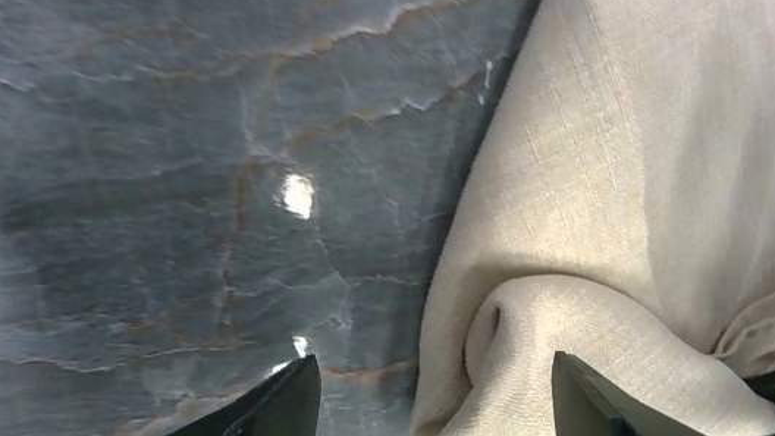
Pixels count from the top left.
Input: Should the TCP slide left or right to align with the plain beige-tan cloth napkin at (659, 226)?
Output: That's right.
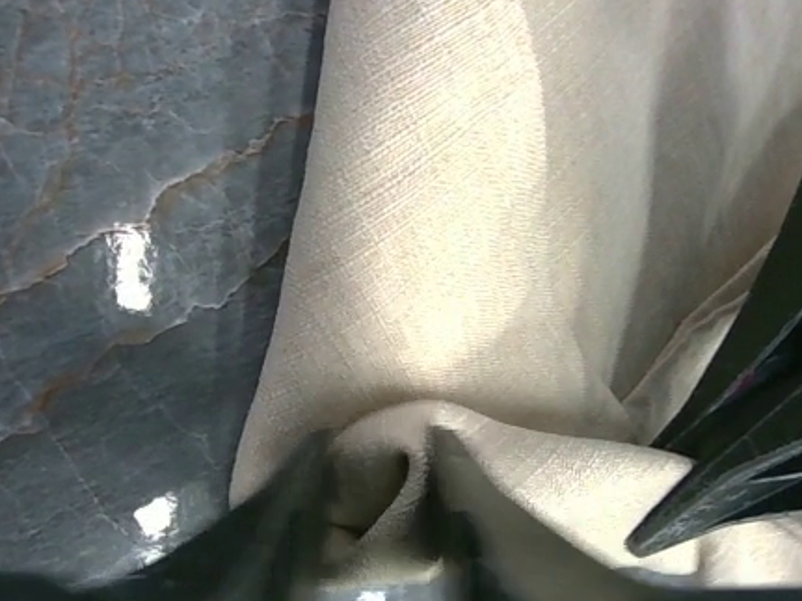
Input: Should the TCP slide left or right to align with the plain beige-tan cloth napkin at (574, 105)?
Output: That's right.
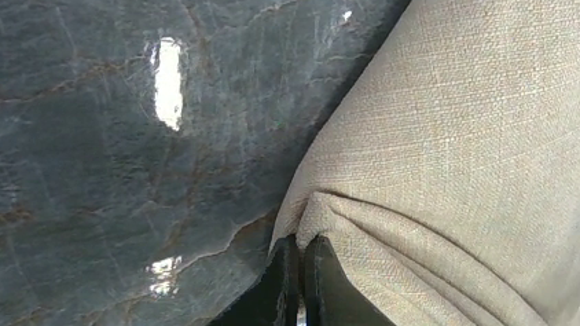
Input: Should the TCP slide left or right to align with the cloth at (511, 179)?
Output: That's right.
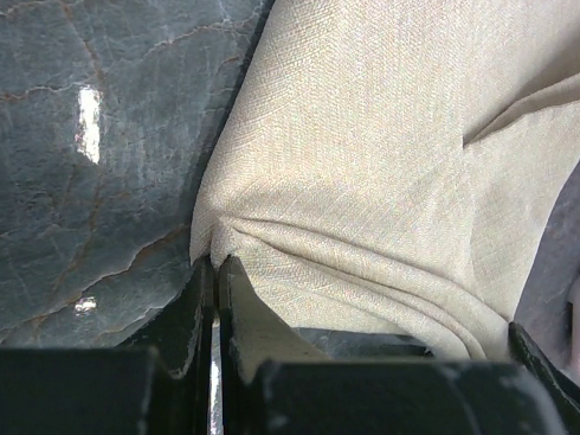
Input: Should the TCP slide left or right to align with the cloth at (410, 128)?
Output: That's right.
